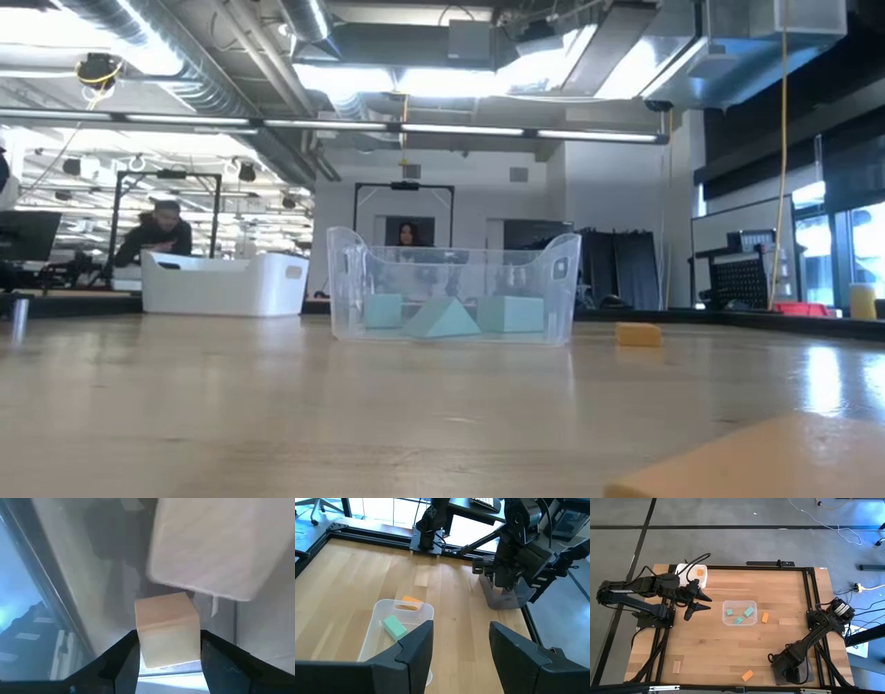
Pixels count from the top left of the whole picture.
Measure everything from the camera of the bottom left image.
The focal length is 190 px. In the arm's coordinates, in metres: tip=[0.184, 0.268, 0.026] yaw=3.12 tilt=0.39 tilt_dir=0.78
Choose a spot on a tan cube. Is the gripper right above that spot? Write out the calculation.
Tan cube: at (165, 630)
Where the gripper would land: (172, 636)
Error right in the image ~ -0.002 m
Error up in the image ~ 0.015 m
Image right, in the arm's axes = (cos(yaw), sin(yaw)) = (cos(3.12), sin(3.12)) = (-1.000, 0.022)
Image up, in the arm's axes = (-sin(yaw), cos(yaw)) = (-0.022, -1.000)
Move = error right * image right + error up * image up = -0.002 * (-1.000, 0.022) + 0.015 * (-0.022, -1.000) = (0.002, -0.015) m
New position = tip + move = (0.184, 0.268) + (0.002, -0.015) = (0.186, 0.253) m
Distance to move = sqrt(0.002**2 + (-0.015)**2) = 0.015 m
Lined up (within 0.02 m)? 0.015 < 0.02, so yes
